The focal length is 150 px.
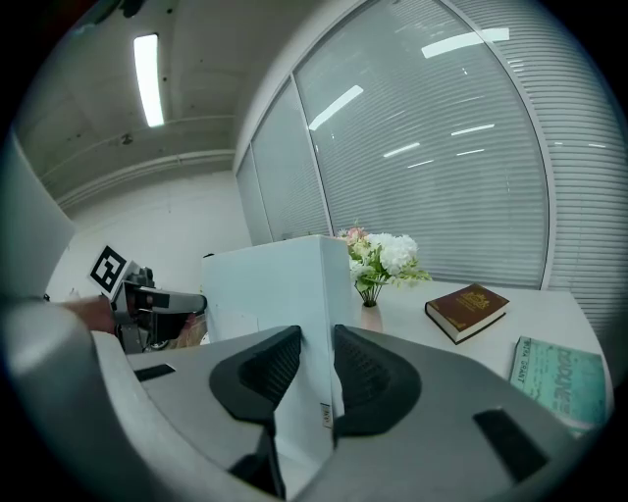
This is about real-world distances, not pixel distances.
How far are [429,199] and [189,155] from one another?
3142 mm

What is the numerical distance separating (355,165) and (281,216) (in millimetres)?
991

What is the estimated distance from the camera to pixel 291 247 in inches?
4.56

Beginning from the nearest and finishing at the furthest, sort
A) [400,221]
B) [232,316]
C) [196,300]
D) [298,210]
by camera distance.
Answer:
[232,316] → [196,300] → [400,221] → [298,210]

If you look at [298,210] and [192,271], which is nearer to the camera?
[298,210]

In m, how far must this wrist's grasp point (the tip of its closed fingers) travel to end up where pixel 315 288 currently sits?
0.027

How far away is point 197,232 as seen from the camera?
230.8 cm

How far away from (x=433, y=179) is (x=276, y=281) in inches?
27.61

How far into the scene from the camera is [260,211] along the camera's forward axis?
195.7cm

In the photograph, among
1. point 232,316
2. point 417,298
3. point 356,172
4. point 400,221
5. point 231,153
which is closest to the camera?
point 232,316

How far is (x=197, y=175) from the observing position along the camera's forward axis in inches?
87.91

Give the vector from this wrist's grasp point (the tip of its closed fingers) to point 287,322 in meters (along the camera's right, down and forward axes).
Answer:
(-0.016, 0.005, 0.010)

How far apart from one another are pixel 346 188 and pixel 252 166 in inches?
64.19

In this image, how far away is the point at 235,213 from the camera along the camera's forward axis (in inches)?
104.21

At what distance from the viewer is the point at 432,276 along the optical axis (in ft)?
1.955

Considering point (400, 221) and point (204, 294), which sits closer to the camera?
point (204, 294)

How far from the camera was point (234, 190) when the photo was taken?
2.614 meters

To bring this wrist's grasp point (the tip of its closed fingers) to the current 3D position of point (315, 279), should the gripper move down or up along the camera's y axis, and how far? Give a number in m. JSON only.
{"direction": "up", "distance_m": 0.033}

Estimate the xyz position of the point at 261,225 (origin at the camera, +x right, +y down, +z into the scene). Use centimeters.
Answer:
(-78.9, -41.1, 208.3)

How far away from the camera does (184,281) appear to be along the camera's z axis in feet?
7.192

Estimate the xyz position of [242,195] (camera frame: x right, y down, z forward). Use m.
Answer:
(-1.332, -1.057, 2.471)

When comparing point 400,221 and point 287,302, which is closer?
point 287,302

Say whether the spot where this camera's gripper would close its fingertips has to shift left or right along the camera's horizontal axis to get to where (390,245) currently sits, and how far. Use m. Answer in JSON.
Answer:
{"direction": "right", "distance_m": 0.128}

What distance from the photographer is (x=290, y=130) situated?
3.314 feet

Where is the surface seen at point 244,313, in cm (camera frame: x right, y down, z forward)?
(-7.2, 6.1, 13.7)

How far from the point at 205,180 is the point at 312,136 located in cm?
262.4

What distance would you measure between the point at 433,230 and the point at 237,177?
3.076m
